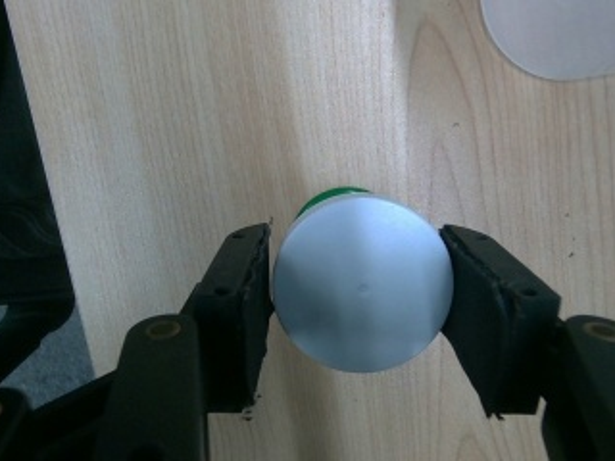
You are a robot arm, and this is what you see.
Which sits in front relative to the camera, the spot at pixel (431, 260) or the spot at pixel (529, 143)? Format: JSON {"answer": "spot at pixel (431, 260)"}
Which sits in front relative to the camera, the can @ (364, 287) or the spot at pixel (596, 314)? Format: JSON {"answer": "can @ (364, 287)"}
Which sits in front relative to the camera, the spot at pixel (229, 287) or the spot at pixel (491, 25)? Format: JSON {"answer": "spot at pixel (229, 287)"}
Distance from the spot at pixel (491, 25) to the can @ (364, 287)? Use cm. Format: JSON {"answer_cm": 10.1}
Estimate the camera's range to the spot at pixel (464, 417). Use cm. Format: JSON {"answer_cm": 15.2}
